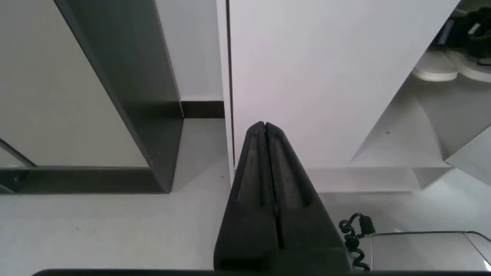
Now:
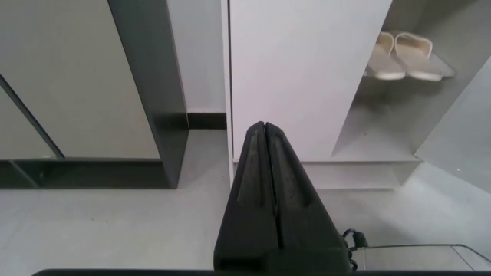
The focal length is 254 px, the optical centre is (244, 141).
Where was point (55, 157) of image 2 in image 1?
[25, 166]
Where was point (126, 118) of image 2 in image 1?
[102, 127]
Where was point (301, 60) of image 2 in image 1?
[326, 61]
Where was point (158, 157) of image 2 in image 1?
[146, 165]
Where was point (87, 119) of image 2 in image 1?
[53, 129]
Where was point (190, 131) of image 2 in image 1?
[185, 121]
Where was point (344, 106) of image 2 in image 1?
[373, 113]
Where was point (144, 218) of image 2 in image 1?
[136, 226]
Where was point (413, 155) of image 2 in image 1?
[444, 161]
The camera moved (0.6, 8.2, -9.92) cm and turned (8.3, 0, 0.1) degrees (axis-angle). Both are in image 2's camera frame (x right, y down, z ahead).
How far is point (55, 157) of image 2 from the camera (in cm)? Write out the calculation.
In image 1: (25, 166)
Lens distortion: small
Corrected for the turn = (25, 166) rotated by (-8.3, 0, -0.1) degrees = (20, 204)
Parallax in y = 204 − 157 = 47 px
Pixels from centre = 204 − 141 = 63 px
Depth = (focal length × move down − pixels from centre × move ahead) ÷ parallax = (254 × 8.2 − 63 × (-9.92)) ÷ 47 = (2082.8 − (-624.96)) ÷ 47 = 2707.76 ÷ 47 = 57.6 cm
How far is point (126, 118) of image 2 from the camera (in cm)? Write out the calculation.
In image 1: (102, 127)
Lens distortion: small
Corrected for the turn = (102, 127) rotated by (-8.3, 0, -0.1) degrees = (102, 164)
Parallax in y = 164 − 118 = 46 px
Pixels from centre = 164 − 141 = 23 px
Depth = (focal length × move down − pixels from centre × move ahead) ÷ parallax = (254 × 8.2 − 23 × (-9.92)) ÷ 46 = (2082.8 − (-228.16)) ÷ 46 = 2310.96 ÷ 46 = 50.2 cm
